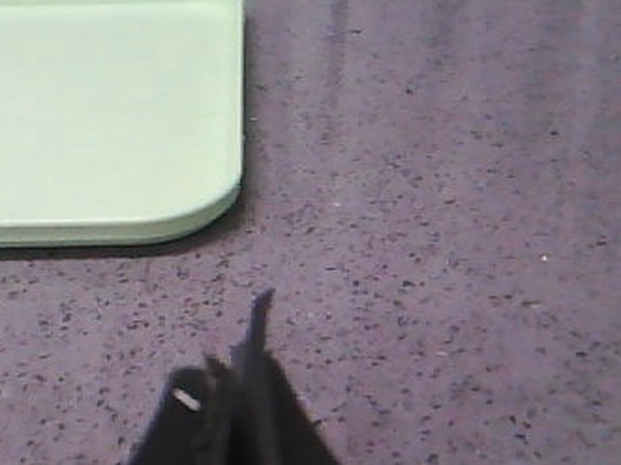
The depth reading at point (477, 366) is 250 millimetres.
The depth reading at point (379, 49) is 457 millimetres.
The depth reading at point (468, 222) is 313 millimetres.
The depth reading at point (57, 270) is 285 millimetres.
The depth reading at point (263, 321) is 257 millimetres.
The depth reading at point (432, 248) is 299 millimetres.
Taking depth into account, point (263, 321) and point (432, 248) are 69 millimetres apart.
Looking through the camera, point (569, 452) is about 224 millimetres away.
